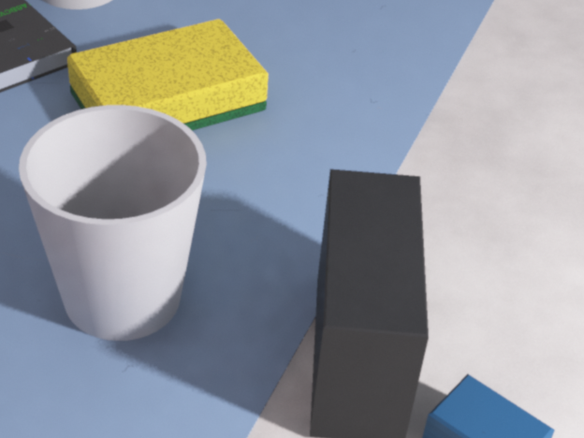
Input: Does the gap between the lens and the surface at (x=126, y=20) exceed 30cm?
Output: yes
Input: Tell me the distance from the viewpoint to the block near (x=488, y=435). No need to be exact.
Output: Along the camera's viewing axis, the block near (x=488, y=435) is 44cm out.
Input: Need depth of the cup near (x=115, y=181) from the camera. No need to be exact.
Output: The camera's distance to the cup near (x=115, y=181) comes out to 50cm.
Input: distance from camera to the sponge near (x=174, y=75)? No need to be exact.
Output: The scene depth at the sponge near (x=174, y=75) is 59cm.
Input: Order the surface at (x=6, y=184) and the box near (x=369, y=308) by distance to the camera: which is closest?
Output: Comparing the surface at (x=6, y=184) with the box near (x=369, y=308), the nearer to the camera is the box near (x=369, y=308).
